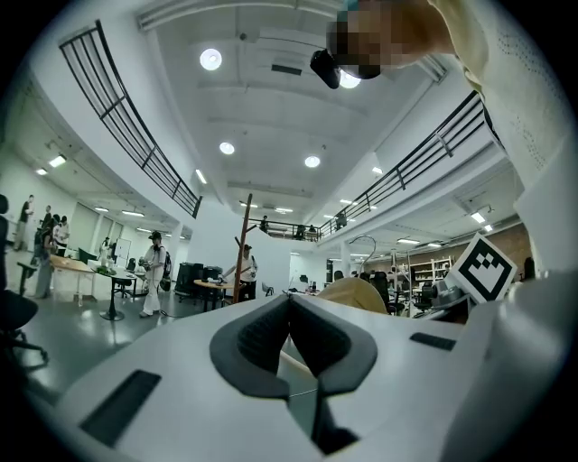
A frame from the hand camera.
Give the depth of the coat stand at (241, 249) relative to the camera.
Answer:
0.90 meters.
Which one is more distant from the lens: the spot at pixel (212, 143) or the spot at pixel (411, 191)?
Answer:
The spot at pixel (212, 143).
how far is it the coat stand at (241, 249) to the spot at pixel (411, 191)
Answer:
3.52 meters.
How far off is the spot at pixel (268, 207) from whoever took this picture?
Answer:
10.12 meters.
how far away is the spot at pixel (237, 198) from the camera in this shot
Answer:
9.48 meters.
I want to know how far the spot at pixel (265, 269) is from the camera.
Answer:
5.01 meters.
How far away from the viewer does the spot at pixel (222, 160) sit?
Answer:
6.18 meters.
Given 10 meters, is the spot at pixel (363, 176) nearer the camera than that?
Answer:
Yes.
